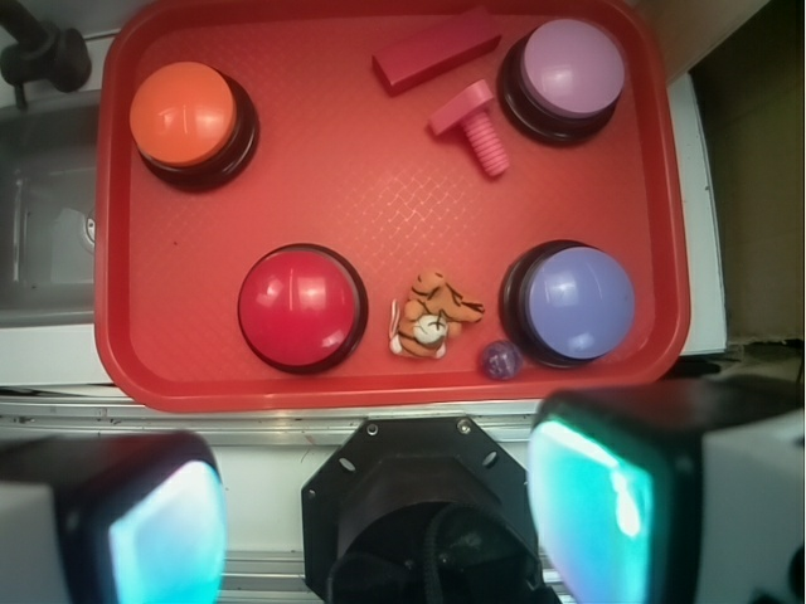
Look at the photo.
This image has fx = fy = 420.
which way does the red button near column 301, row 306 need to move to get to the blue button near column 578, row 300? left or right?
[1] left [2] right
2
From the camera's view, compared with the red button near column 301, row 306, is the tiger toy right or left?
[1] right [2] left
1
The red tray near column 377, row 189 remains still. In the picture, must the tiger toy travel down or up to get to it?
[1] down [2] up
2
Pick down or up: on screen, which way is the red button near column 301, row 306 from the red tray near column 377, row 189?
[1] up [2] down
2
Getting the red tray near column 377, row 189 to the purple ball means moving it which way on screen, right or left?
[1] right [2] left
1
